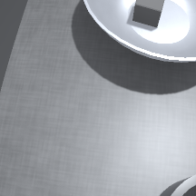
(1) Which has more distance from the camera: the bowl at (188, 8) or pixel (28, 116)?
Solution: The bowl at (188, 8)
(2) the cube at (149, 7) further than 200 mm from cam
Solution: Yes
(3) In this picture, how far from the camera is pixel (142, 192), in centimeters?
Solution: About 23.9 cm
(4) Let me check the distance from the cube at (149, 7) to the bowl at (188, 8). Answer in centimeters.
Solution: About 7.4 cm
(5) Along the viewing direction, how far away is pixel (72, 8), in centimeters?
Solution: About 32.8 cm
